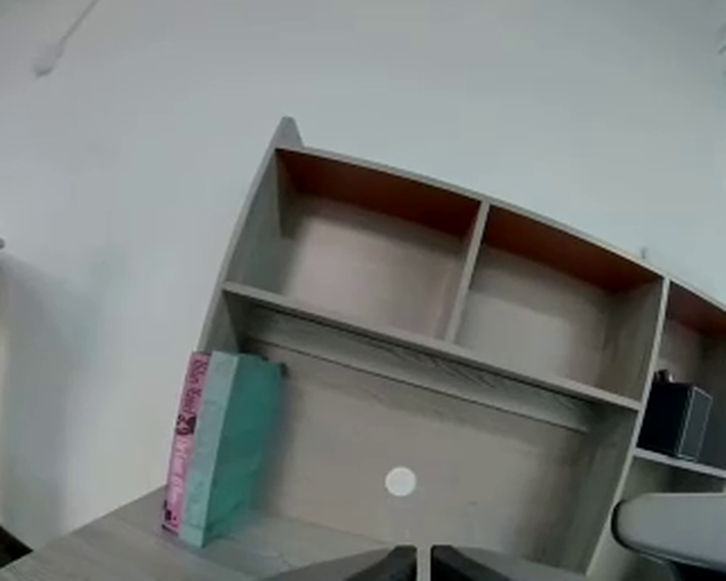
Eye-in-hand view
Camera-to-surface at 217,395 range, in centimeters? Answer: 37.9 cm
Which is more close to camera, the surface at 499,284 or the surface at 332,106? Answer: The surface at 499,284
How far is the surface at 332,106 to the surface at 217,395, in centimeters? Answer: 56.4 cm
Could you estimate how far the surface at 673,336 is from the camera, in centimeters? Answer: 50.2 cm
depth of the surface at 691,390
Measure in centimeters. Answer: 35.3 cm
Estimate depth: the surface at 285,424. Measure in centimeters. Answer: 52.3 cm
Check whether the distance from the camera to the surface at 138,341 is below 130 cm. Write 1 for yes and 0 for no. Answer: 1
